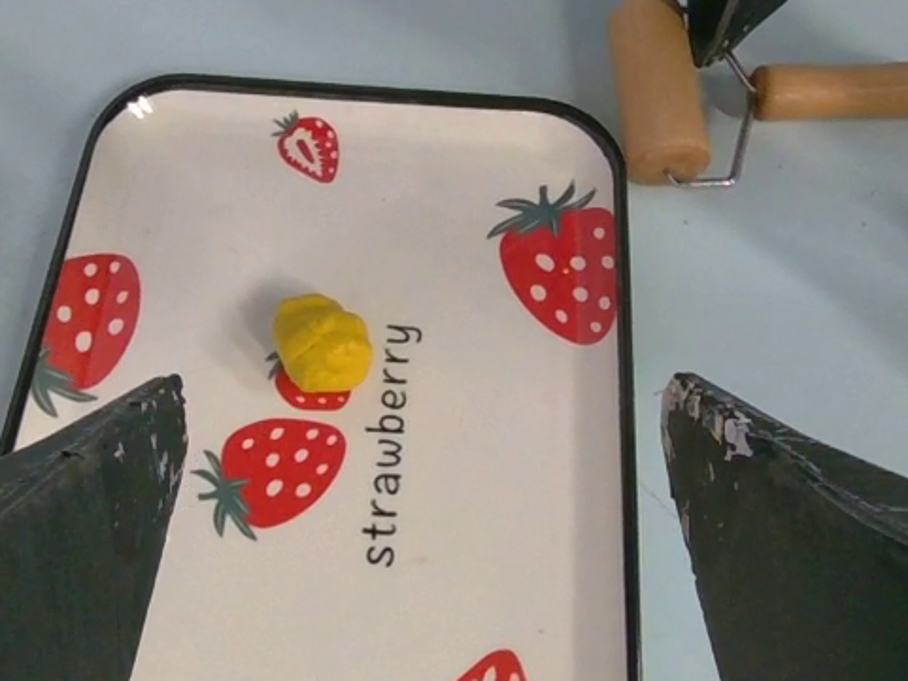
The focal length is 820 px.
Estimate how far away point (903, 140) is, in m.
0.429
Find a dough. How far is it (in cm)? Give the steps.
Position in the image: (325, 340)
Edge pixels: (273, 341), (375, 347)
Apparent size = √((375 - 273)² + (347 - 341)²) = 102 px
Actual size ≈ 4.4 cm
Depth = focal length · actual size / apparent size = 820 · 4.4 / 102 = 35.4 cm
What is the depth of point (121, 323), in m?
0.373
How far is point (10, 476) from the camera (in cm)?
9.7
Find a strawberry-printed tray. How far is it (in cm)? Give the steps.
Position in the image: (512, 466)
Edge pixels: (8, 411), (629, 411)
Apparent size = 629 - 8 = 621 px
Actual size ≈ 27.1 cm
Depth = focal length · actual size / apparent size = 820 · 27.1 / 621 = 35.8 cm
